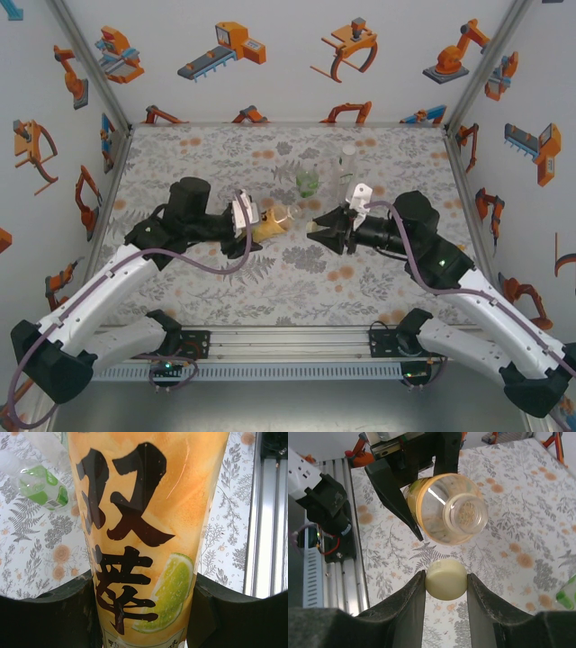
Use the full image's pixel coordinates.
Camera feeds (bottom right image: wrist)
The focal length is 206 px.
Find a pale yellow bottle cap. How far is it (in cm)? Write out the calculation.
Location: (445, 577)
Opposite edges: (446, 558), (446, 600)
Size in the image = 600 - 558 = 42 px
Actual size ~ 3.1 cm
Depth = focal length * actual size / size in the image = 206 * 3.1 / 42 = 15.2 cm
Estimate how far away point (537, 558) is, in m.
0.52
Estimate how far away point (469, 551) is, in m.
0.52
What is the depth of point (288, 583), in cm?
45.9
